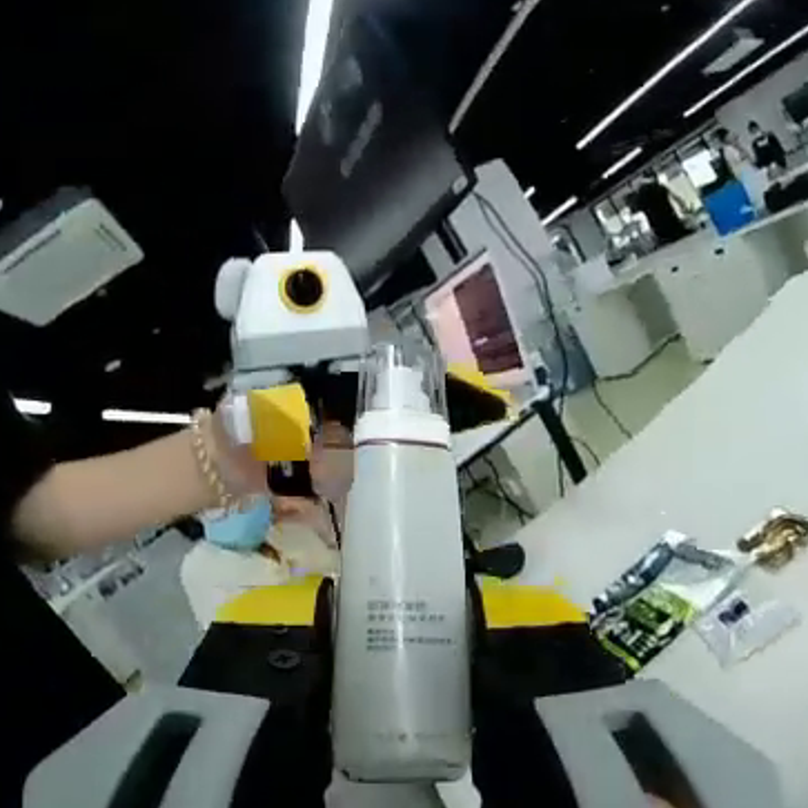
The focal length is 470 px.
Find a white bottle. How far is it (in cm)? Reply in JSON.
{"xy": [399, 644], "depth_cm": 8.5}
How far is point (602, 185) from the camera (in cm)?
500.8
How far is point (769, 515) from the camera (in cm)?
31.5
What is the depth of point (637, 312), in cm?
357.0
